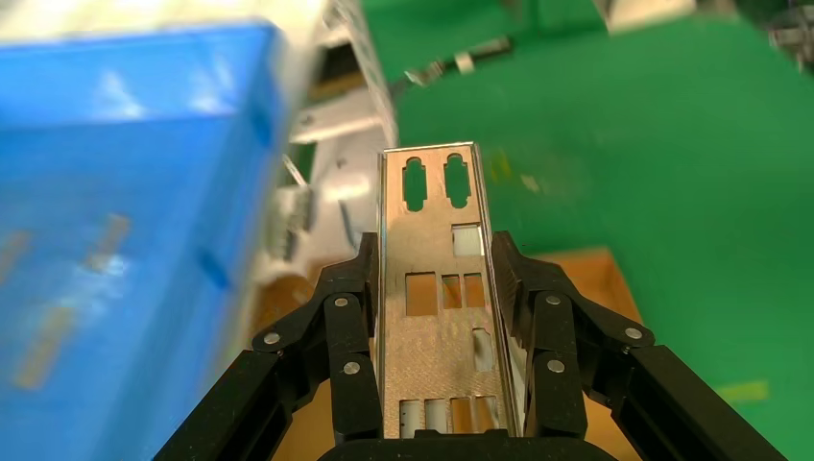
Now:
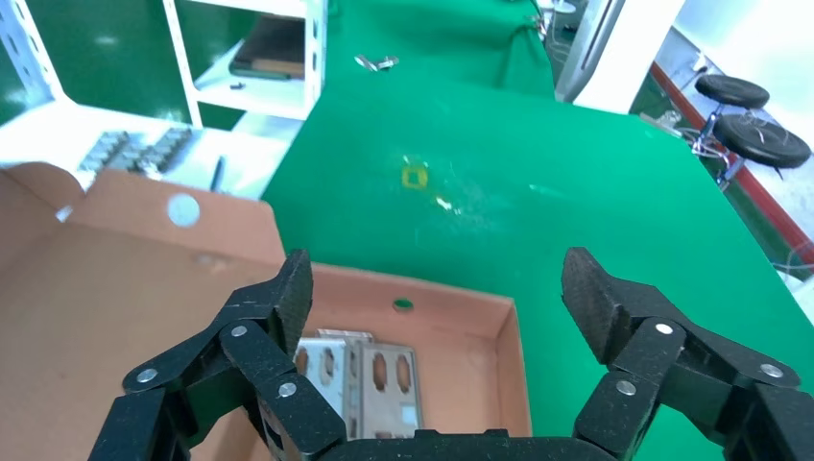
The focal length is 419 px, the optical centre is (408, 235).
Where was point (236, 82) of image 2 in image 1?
[305, 116]
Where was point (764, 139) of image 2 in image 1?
out of view
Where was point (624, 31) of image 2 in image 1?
out of view
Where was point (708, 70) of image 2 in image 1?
out of view
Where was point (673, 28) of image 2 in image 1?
out of view
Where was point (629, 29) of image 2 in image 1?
out of view
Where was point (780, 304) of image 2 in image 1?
out of view
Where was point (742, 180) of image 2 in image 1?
out of view
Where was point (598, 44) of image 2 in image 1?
out of view
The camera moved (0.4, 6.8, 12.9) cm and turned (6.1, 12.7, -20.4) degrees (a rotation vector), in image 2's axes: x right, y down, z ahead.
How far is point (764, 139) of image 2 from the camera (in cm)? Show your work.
Match in image 1: out of view, so can't triangulate
Depth ≈ 153.6 cm
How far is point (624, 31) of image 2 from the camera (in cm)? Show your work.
Match in image 1: out of view, so can't triangulate
Depth ≈ 150.9 cm
